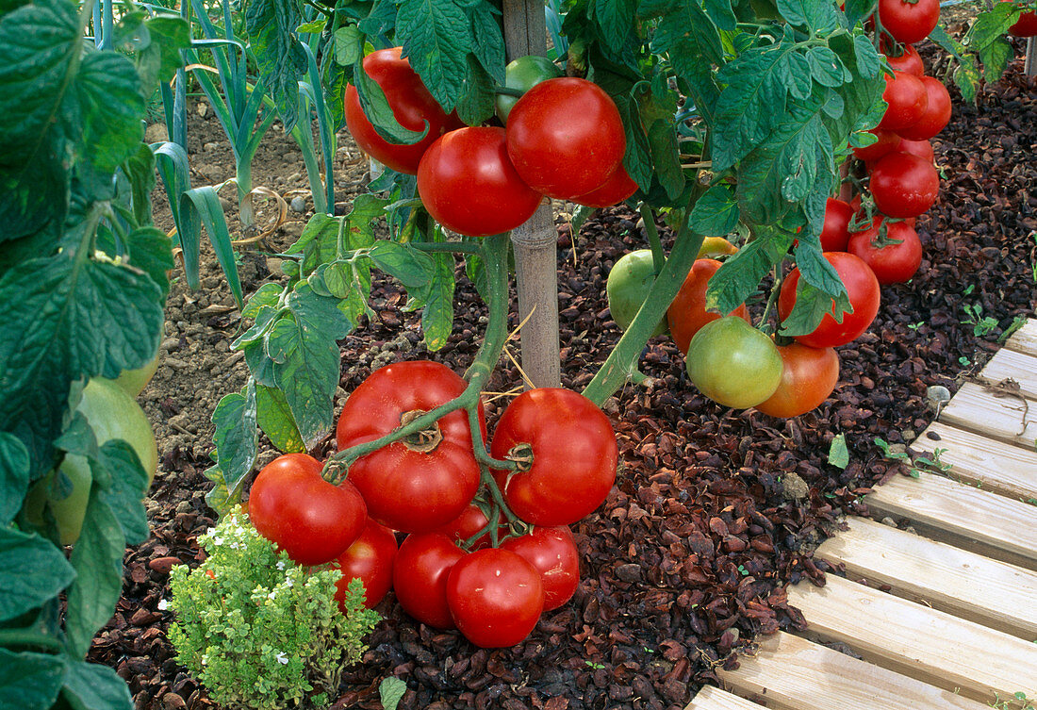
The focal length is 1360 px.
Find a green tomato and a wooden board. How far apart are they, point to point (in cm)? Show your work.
Green tomato: pixel (733, 363), depth ≈ 90.6 cm
Wooden board: pixel (829, 681), depth ≈ 89.3 cm
Difference in the image plane ≈ 21.7 cm
Depth difference = 90.6 − 89.3 = 1.3 cm
Straight-line distance = √(difference in the image plane² + depth difference²) = √(21.7² + 1.3²) = 21.7 cm
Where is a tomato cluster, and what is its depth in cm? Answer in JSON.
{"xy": [447, 501], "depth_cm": 81.4}
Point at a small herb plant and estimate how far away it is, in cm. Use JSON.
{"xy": [265, 623], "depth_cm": 79.8}
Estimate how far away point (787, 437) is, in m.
1.091
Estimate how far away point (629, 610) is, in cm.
92.8
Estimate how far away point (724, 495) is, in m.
1.028
